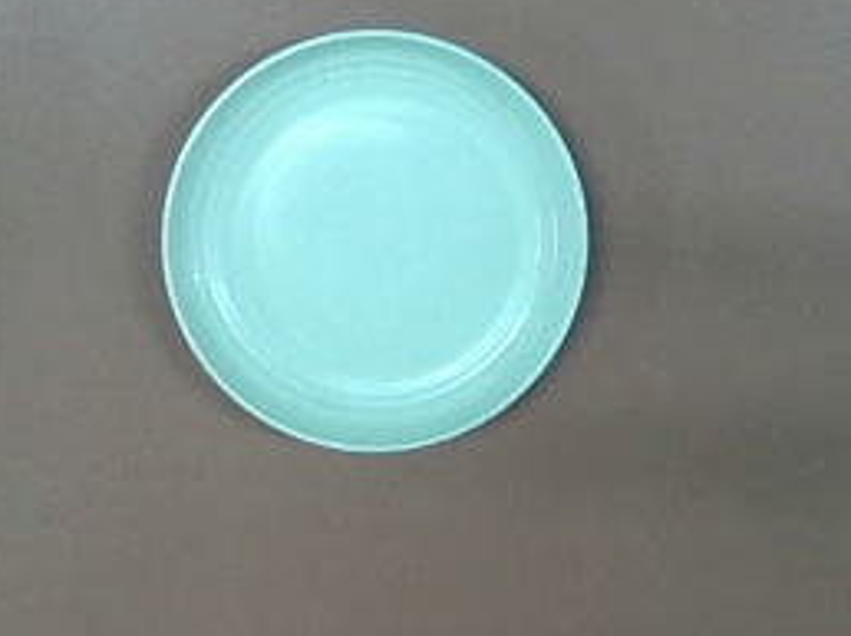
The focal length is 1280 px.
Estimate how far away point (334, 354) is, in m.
0.629
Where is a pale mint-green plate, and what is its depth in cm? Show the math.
Pixel: (374, 238)
Opposite edges: (163, 240), (585, 240)
Size in the image = 585 - 163 = 422 px
Real size ≈ 19.8 cm
Distance from the camera = focal length · real size / size in the image = 1280 · 19.8 / 422 = 60.1 cm
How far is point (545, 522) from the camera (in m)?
0.650
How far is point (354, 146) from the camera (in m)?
0.609
